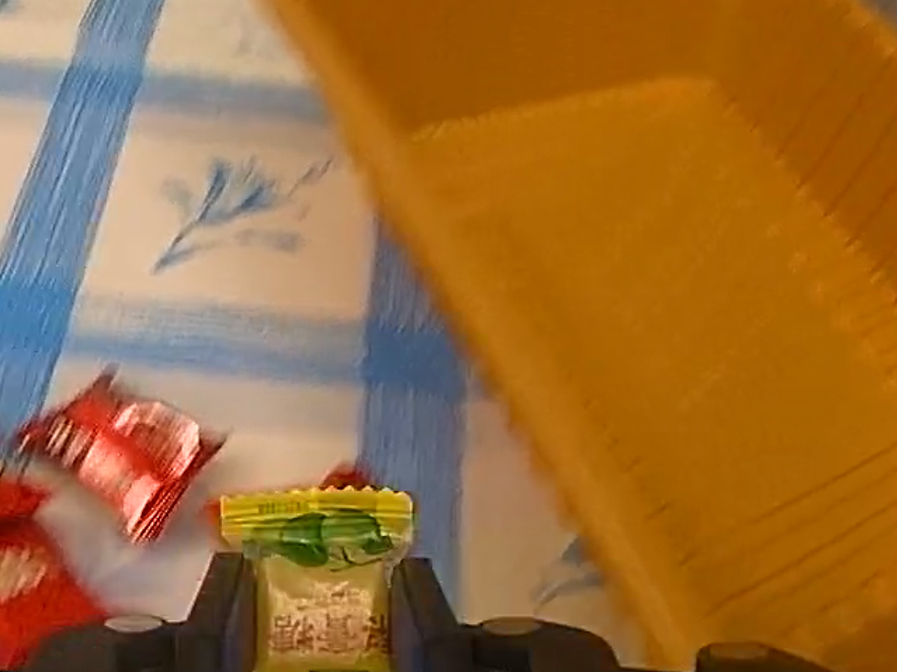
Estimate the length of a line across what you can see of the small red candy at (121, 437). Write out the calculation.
Real size: about 2.8 cm
Edges: (87, 487), (149, 399)
Size in the image = sqrt((149 - 87)^2 + (487 - 399)^2) = 108 px
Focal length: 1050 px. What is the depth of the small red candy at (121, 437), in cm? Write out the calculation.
Distance from the camera = focal length * real size / size in the image = 1050 * 2.8 / 108 = 27.2 cm
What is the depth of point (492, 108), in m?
0.37
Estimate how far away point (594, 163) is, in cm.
36.0
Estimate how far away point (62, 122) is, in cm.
35.6
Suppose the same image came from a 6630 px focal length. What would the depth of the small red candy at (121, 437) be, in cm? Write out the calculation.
Distance from the camera = focal length * real size / size in the image = 6630 * 2.8 / 108 = 171.9 cm
